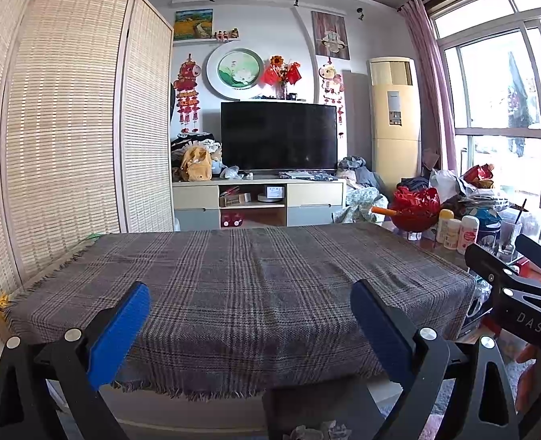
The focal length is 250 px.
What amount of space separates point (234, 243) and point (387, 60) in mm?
2201

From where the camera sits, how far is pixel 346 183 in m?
1.965

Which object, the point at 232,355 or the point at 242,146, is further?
the point at 242,146

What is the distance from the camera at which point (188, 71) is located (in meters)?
1.922

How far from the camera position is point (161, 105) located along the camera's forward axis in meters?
1.085

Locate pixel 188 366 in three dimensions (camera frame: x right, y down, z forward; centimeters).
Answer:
(-11.6, 21.4, 30.0)

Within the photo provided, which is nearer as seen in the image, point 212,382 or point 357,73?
point 212,382

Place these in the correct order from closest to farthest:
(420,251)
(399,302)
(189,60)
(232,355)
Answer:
(232,355) → (399,302) → (420,251) → (189,60)

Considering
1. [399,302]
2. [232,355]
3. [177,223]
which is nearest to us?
[232,355]

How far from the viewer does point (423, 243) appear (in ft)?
2.100

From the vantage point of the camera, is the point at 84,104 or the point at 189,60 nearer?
the point at 84,104

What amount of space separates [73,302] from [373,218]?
176.4 cm

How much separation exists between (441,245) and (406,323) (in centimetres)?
70.8

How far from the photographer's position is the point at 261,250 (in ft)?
2.026

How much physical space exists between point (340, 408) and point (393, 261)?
1.156ft

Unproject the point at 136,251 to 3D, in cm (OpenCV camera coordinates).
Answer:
(-35.3, 8.7, 58.1)

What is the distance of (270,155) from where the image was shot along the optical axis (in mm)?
2091

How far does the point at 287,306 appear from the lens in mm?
378

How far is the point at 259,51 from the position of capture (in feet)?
6.470

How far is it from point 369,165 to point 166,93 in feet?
6.538

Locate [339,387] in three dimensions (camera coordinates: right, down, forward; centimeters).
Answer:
(13.0, 30.0, 35.8)

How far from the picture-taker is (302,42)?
2.003 meters

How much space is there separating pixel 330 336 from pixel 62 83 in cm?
98.7
